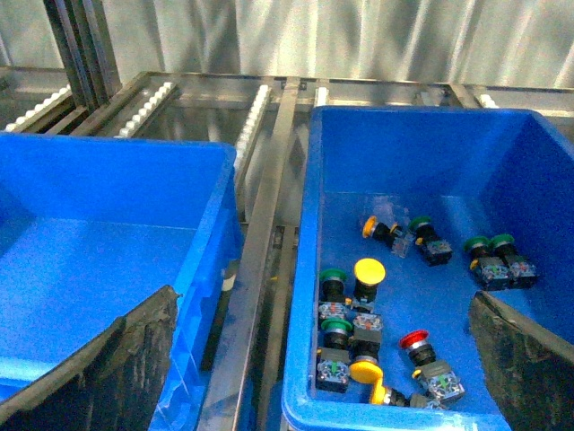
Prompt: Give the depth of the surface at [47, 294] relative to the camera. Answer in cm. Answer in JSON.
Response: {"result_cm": 50.1}

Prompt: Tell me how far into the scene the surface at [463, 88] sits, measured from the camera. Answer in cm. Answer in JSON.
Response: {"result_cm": 94.8}

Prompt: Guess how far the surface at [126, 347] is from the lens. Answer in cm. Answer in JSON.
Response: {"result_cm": 7.4}

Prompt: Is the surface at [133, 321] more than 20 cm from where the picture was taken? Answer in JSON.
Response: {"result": false}

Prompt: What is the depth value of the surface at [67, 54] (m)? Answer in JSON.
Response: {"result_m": 0.855}

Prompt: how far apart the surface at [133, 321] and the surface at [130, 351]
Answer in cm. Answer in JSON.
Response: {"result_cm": 0.7}

